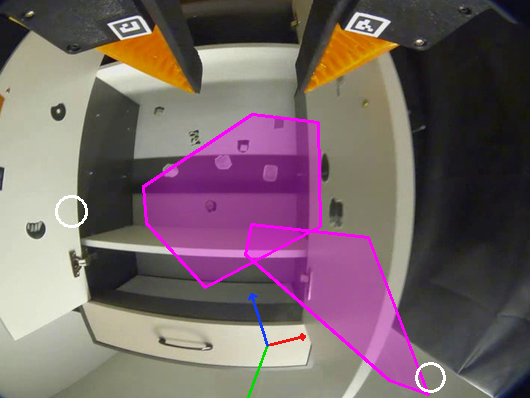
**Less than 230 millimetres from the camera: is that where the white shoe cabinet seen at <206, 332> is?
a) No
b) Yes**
a

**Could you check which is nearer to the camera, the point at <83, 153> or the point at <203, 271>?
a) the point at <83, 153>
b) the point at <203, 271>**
a

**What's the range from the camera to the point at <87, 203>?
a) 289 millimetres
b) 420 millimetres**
b

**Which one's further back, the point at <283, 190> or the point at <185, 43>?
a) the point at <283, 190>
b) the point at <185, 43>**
a

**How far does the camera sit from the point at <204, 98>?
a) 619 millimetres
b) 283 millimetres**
a

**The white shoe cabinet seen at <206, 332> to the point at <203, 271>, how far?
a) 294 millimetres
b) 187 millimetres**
a

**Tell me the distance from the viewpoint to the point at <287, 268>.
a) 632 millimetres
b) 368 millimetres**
a

